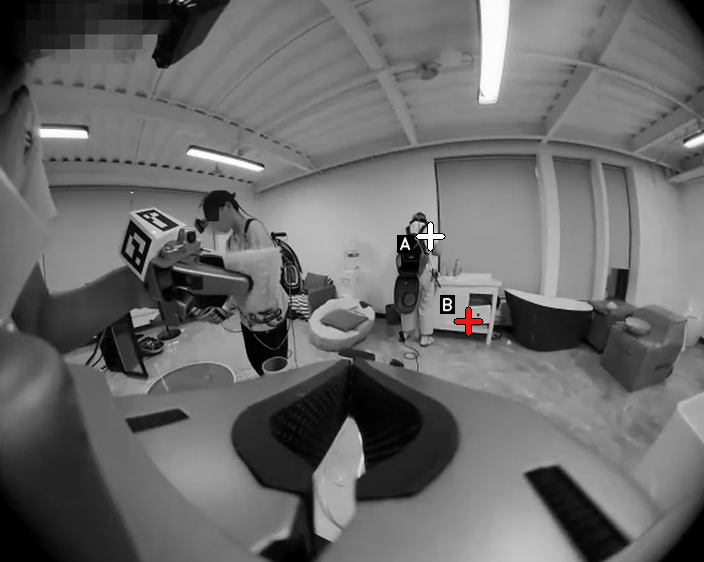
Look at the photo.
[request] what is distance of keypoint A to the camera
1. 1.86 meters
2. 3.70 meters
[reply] 1
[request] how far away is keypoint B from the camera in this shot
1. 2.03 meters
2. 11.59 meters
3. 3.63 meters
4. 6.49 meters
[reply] 1
